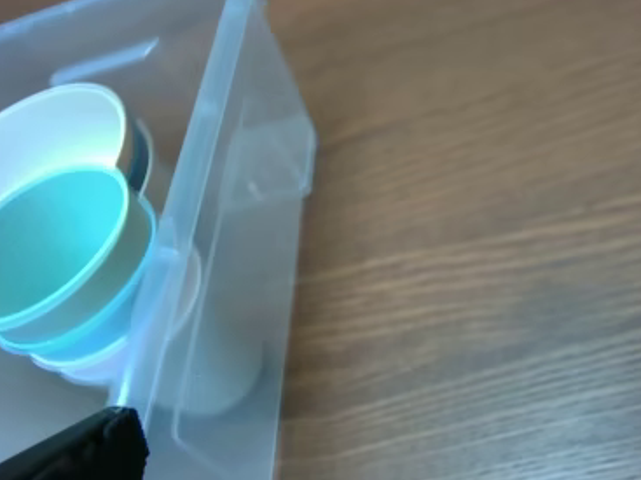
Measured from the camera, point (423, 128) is 0.388 m away.
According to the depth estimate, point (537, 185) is 0.321 m from the camera.
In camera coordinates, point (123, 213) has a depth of 0.220 m.
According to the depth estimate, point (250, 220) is 0.289 m from the camera.
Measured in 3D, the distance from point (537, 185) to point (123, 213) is 0.224 m.
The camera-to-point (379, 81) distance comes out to 0.439 m.
